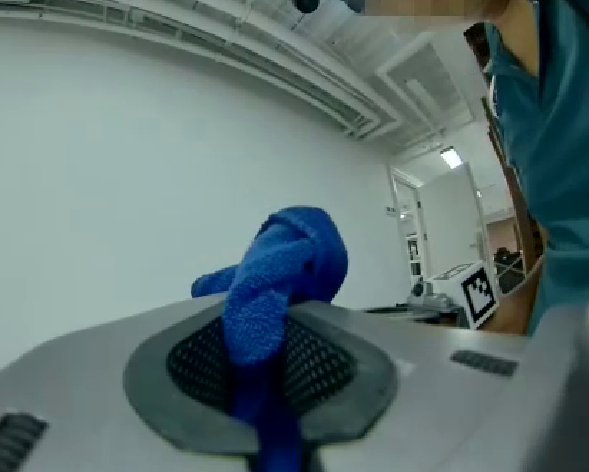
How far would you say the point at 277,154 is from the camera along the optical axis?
4.434 feet

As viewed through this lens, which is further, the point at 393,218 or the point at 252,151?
the point at 393,218

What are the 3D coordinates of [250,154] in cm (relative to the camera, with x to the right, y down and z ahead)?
(-25.8, -48.7, 120.6)

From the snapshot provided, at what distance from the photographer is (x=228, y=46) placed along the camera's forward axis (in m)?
1.035

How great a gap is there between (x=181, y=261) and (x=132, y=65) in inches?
45.76

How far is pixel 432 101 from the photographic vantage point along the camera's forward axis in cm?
166.2

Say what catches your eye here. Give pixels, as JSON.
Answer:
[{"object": "blue cloth", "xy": [274, 309]}]

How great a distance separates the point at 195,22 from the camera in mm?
727

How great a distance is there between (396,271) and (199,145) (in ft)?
6.725

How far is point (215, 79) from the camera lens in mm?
1119

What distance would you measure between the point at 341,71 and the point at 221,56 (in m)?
0.827

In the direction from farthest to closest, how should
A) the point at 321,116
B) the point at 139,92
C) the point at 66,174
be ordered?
the point at 321,116 > the point at 139,92 > the point at 66,174

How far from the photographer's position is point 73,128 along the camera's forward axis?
1.905ft

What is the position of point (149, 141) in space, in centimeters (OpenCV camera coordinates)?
(-69.7, -44.2, 82.6)

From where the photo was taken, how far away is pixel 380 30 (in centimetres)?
118.9

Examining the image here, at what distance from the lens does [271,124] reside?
53.75 inches

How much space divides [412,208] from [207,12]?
323.3 centimetres

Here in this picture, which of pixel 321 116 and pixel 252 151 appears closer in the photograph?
pixel 252 151
